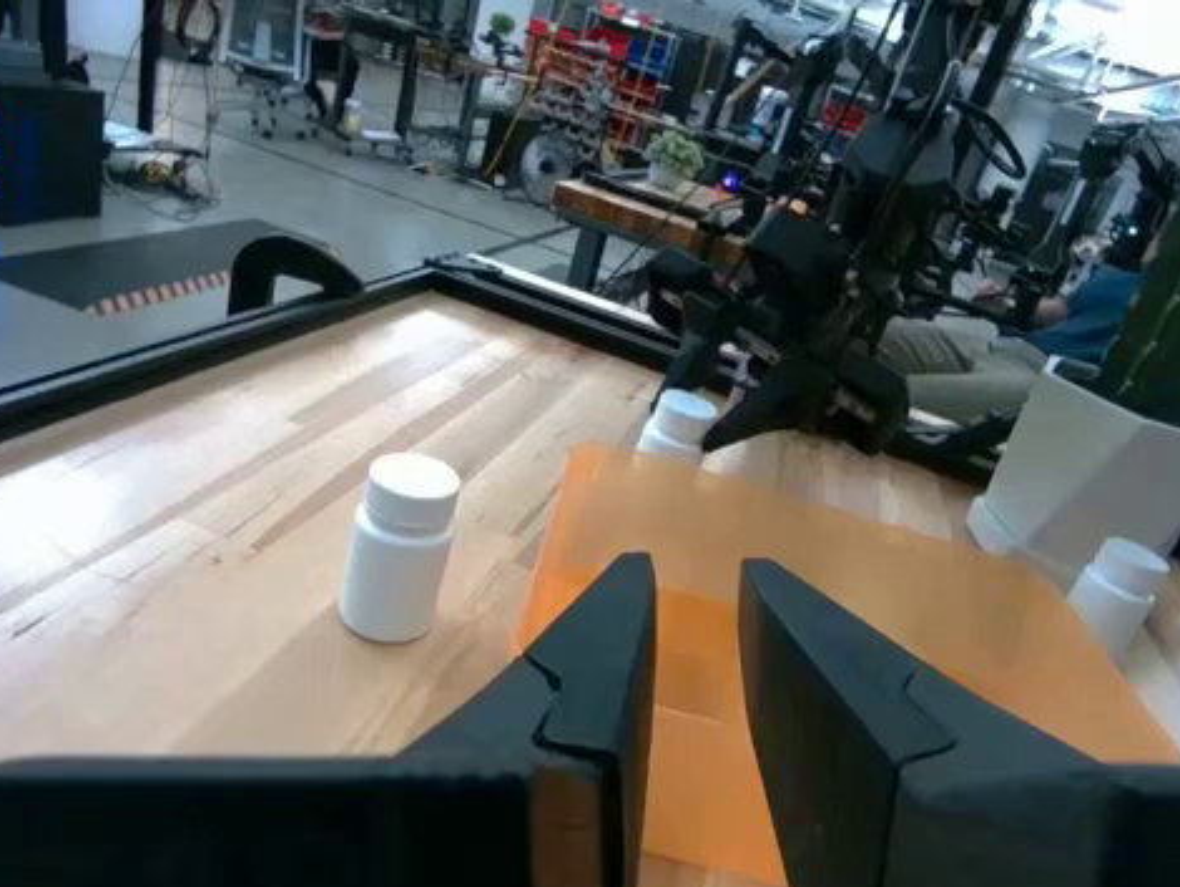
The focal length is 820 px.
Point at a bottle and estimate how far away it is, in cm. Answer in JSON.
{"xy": [410, 491], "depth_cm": 30.9}
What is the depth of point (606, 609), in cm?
8.6
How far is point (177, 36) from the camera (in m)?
4.052
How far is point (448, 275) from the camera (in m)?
0.803
